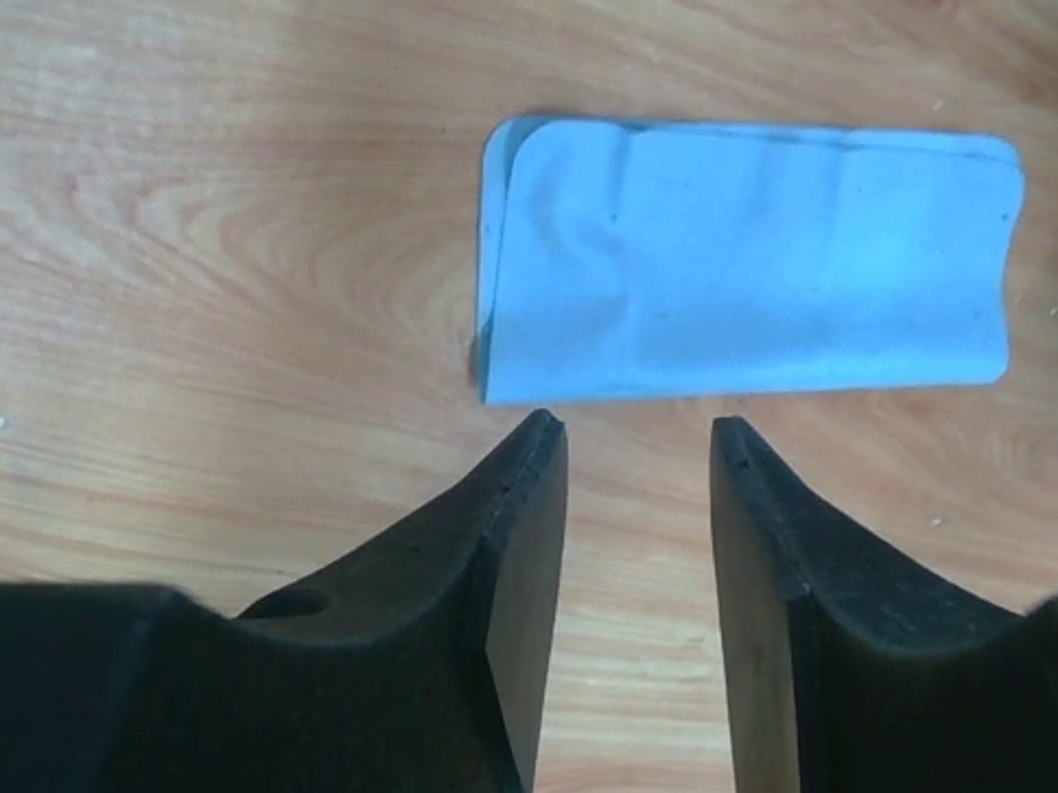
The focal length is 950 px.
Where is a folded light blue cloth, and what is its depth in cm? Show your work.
Pixel: (748, 261)
Edges: (749, 125), (749, 394)
Span in pixels = 394 - 125 = 269 px
True span ≈ 6.7 cm
Distance = focal length × true span / span in pixels = 950 × 6.7 / 269 = 23.7 cm
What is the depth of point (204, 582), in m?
0.208
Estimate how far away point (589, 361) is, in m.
0.222
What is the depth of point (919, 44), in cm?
22.4
